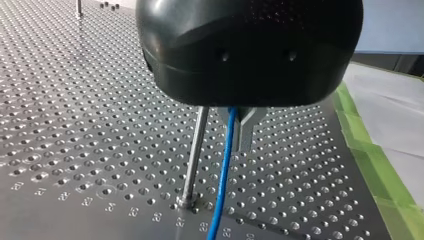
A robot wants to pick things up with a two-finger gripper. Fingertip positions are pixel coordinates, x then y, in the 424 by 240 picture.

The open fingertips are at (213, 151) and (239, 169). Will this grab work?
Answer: No

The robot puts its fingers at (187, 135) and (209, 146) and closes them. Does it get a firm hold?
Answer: Yes

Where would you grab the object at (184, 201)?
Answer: [[184, 146], [209, 139]]

